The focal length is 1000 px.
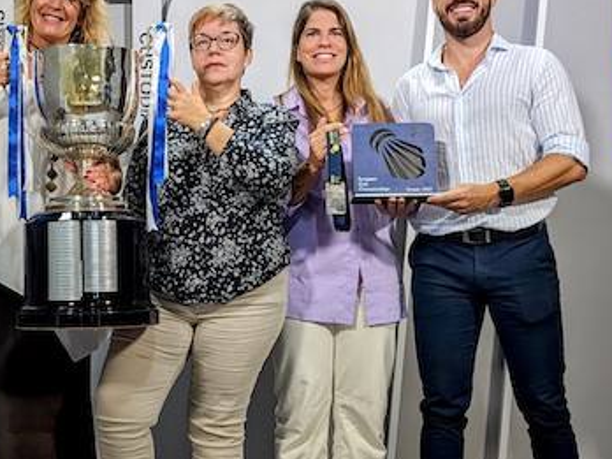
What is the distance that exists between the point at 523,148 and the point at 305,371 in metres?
0.76

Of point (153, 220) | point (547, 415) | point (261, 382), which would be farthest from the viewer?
point (261, 382)

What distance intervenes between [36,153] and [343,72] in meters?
0.84

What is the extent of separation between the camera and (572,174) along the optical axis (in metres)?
2.48

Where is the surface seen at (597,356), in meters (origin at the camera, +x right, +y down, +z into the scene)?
(0.92, 0.41, 3.38)

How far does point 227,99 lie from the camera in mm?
2305

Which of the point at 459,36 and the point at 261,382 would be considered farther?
the point at 261,382

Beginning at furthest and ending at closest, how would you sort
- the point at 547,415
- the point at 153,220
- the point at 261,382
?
1. the point at 261,382
2. the point at 547,415
3. the point at 153,220

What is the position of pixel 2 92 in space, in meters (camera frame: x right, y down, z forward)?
(-0.70, -0.32, 2.25)

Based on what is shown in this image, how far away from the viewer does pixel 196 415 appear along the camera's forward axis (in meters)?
2.32

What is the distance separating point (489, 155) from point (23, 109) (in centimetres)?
113

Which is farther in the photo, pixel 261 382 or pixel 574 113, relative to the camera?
pixel 261 382

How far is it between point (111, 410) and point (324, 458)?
595mm

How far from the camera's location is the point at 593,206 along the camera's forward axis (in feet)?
11.1

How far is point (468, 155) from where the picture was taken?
2.52 metres

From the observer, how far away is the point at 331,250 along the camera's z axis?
2555 millimetres

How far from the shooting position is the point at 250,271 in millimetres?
2246

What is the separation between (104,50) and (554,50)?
1.83 meters

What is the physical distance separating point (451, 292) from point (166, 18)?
4.71 feet

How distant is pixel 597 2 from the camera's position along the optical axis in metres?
3.37

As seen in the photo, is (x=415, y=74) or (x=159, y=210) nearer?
(x=159, y=210)

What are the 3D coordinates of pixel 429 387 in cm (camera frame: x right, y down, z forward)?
(30, 39, 252)

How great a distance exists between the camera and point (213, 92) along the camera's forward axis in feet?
7.59
